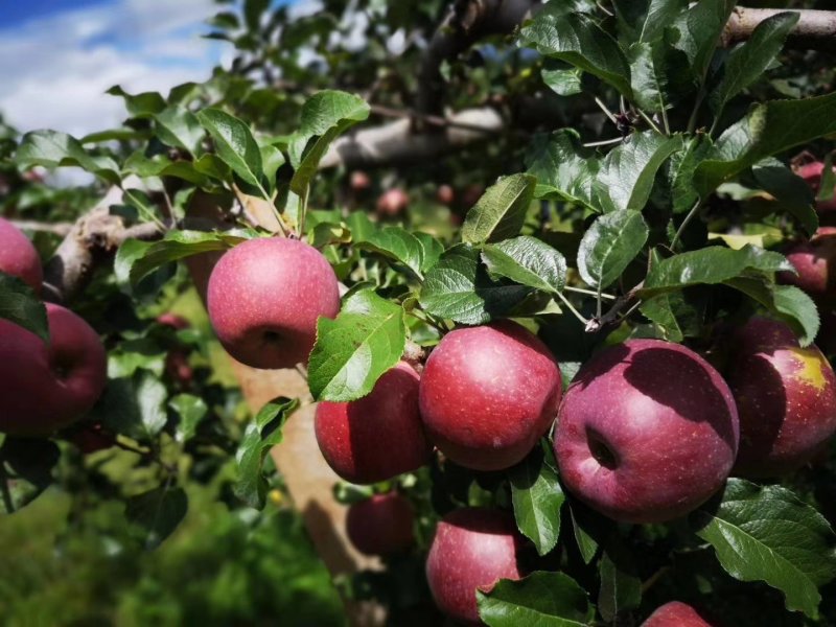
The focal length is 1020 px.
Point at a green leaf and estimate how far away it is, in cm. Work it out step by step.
Position in the image: (710, 268)
Endpoints: (645, 279), (783, 255)
Size in pixels = √((783 − 645)² + (279 − 255)²) = 140 px
Real size ≈ 5.6 cm
Distance = focal length × real size ÷ size in pixels = 1020 × 5.6 ÷ 140 = 40.8 cm
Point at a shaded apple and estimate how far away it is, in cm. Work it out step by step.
Position in the image: (647, 432)
Endpoints: (580, 498), (710, 365)
Size in pixels = √((710 − 580)² + (498 − 365)²) = 186 px
Real size ≈ 8.3 cm
Distance = focal length × real size ÷ size in pixels = 1020 × 8.3 ÷ 186 = 45.5 cm
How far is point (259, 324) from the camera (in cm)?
52.4
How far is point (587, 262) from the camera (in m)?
0.462
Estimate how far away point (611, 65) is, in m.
0.510
